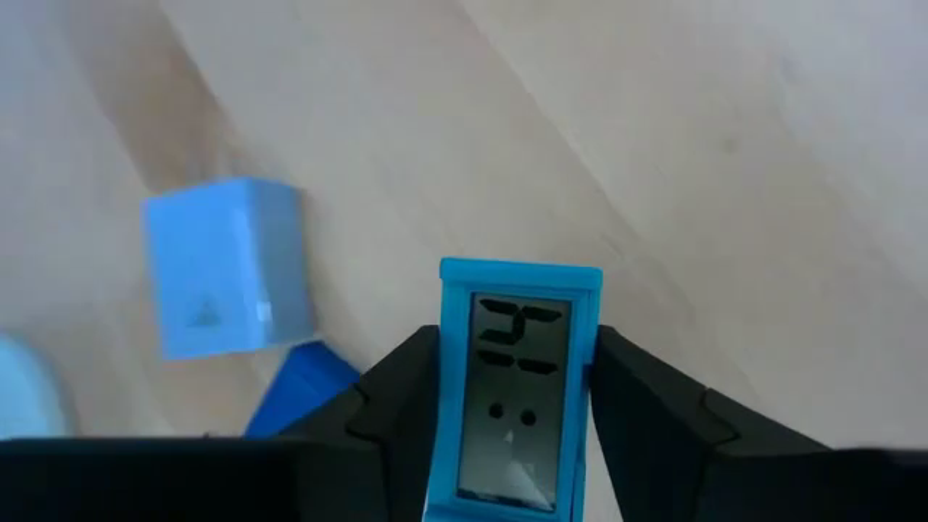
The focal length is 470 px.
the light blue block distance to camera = 5.9 in
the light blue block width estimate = 2.0 in
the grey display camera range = 3.9 in
